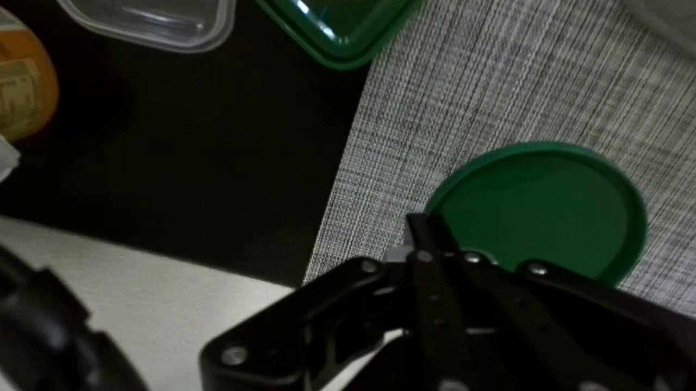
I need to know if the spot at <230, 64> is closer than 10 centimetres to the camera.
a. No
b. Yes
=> a.
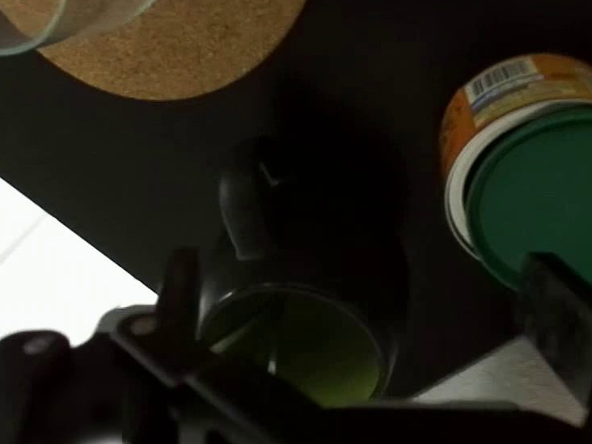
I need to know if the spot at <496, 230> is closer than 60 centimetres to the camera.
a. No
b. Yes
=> b.
